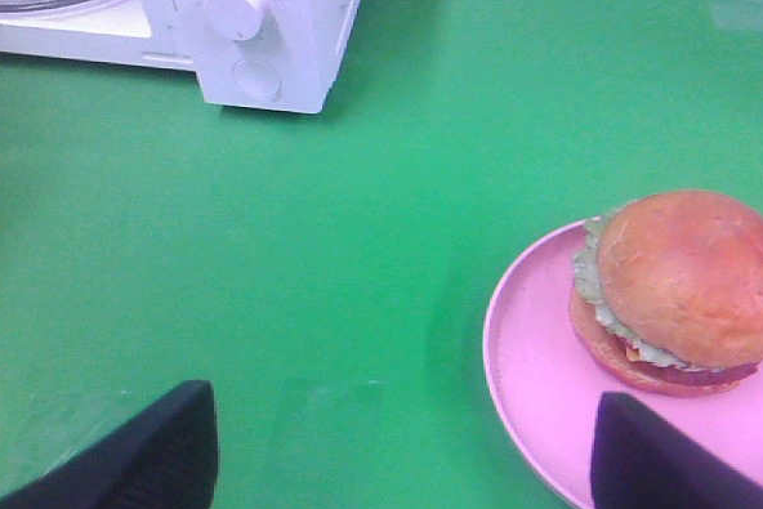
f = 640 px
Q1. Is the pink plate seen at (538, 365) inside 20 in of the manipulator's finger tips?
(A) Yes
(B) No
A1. (A) Yes

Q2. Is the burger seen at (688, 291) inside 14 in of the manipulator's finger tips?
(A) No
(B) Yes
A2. (B) Yes

